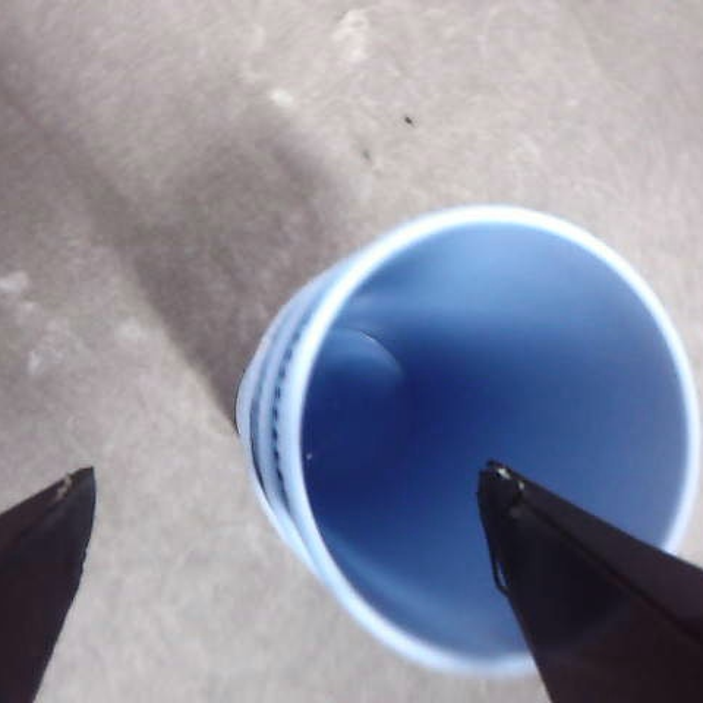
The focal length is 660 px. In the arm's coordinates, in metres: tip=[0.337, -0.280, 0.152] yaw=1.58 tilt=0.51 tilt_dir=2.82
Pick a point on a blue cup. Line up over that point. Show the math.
Blue cup: pixel (485, 333)
Going straight down, the gripper lands at: (294, 512)
Gap right in the picture: about 0.061 m
Gap up in the picture: about 0.042 m
Picture right, in the arm's axes = (cos(yaw), sin(yaw)) = (cos(1.58), sin(1.58)) = (-0.009, 1.000)
Picture up, in the arm's axes = (-sin(yaw), cos(yaw)) = (-1.000, -0.009)
Move = gap right * picture right + gap up * picture up = 0.061 * (-0.009, 1.000) + 0.042 * (-1.000, -0.009) = (-0.043, 0.061) m
Goal = tip + move = (0.337, -0.280) + (-0.043, 0.061) = (0.294, -0.219) m
Length of the move = sqrt((-0.043)^2 + 0.061^2) = 0.075 m
Lined up already (within 0.02 m)? 0.075 >= 0.02, so no
